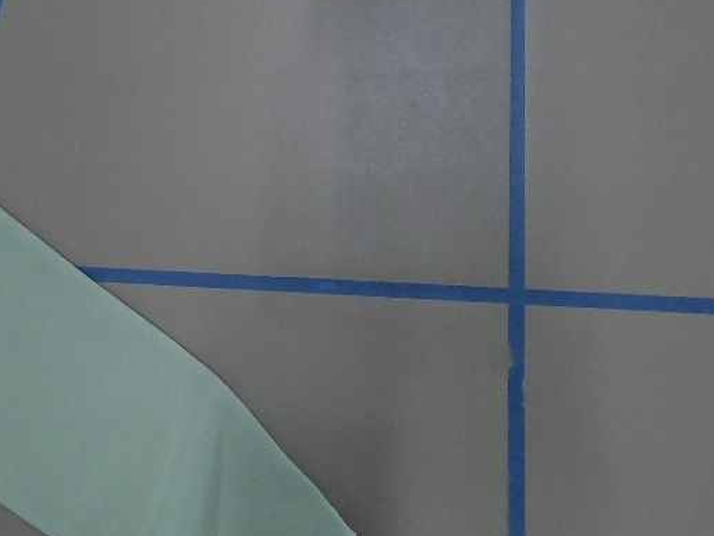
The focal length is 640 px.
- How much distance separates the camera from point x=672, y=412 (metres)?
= 0.393
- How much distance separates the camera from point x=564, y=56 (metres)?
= 0.450
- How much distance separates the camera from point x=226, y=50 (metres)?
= 0.466
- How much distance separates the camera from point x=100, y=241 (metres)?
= 0.438
